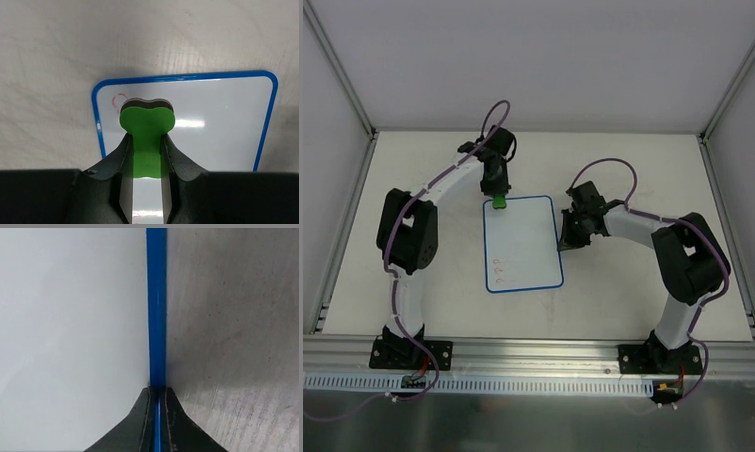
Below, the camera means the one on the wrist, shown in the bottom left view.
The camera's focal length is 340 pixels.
Input: What's the sideways correction so the jaws line up with the whiteboard located at 32,274? A rough figure will do. Say it as you would aloud.
Output: left: fifty-seven millimetres
Input: how much further forward from the jaw tips to the whiteboard located at 32,274
A rough figure will do. Say it as you would aloud.
Output: forty-three millimetres
